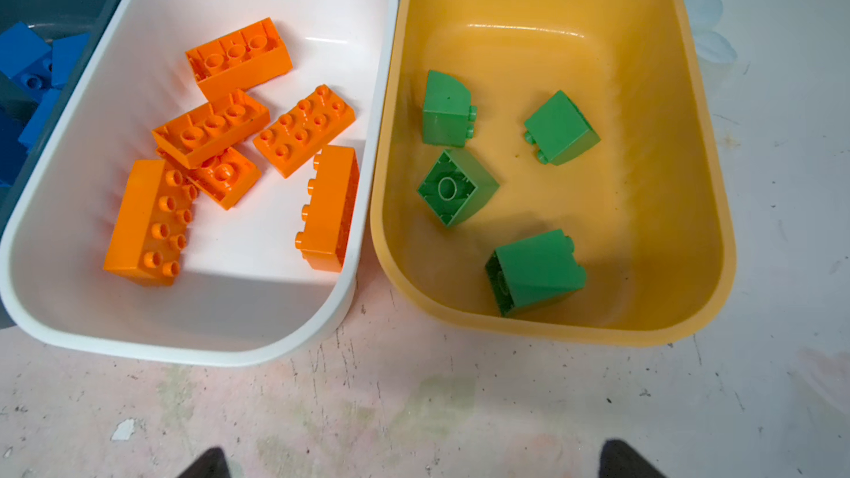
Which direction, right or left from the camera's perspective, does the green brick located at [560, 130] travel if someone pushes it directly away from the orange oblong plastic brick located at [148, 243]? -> Right.
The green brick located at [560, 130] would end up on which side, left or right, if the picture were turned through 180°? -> Left.
